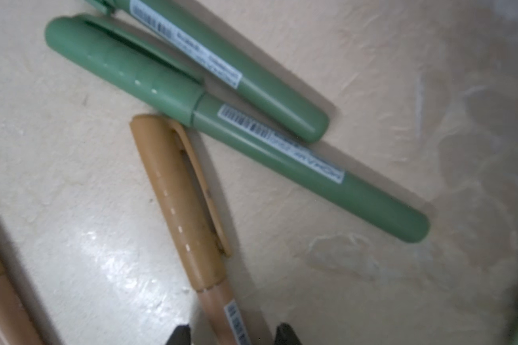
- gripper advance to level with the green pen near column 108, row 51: 3.7 centimeters.
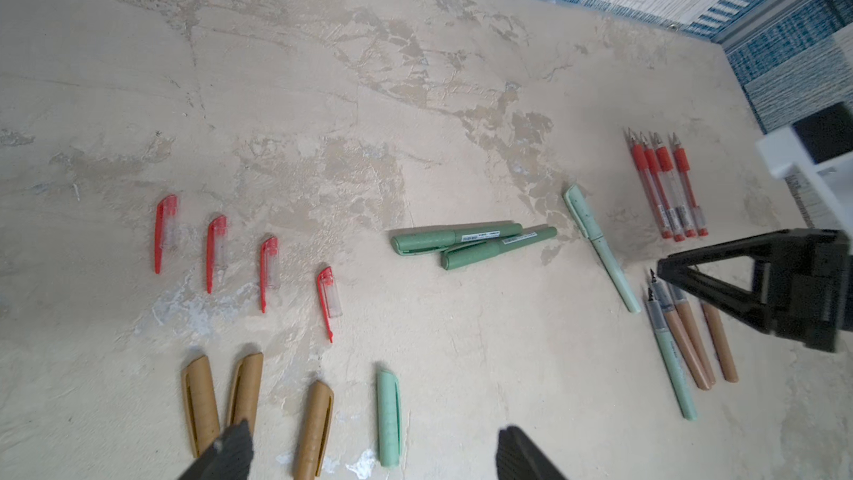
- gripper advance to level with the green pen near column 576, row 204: 29.2 centimeters.
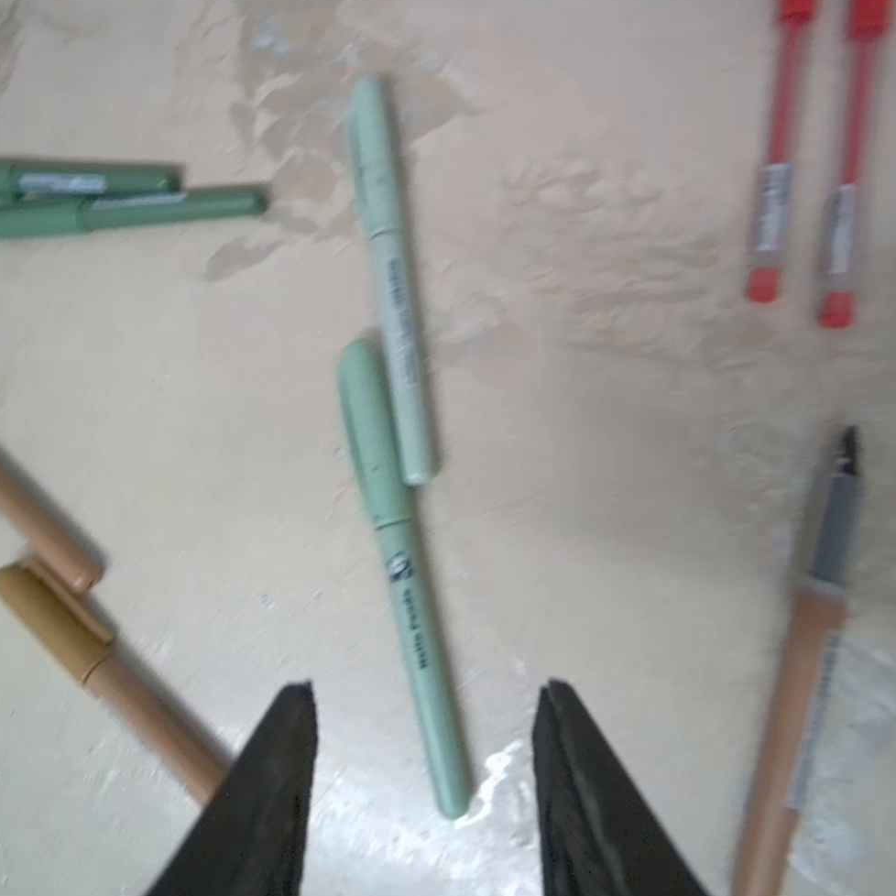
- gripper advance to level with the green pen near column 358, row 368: 12.4 centimeters.
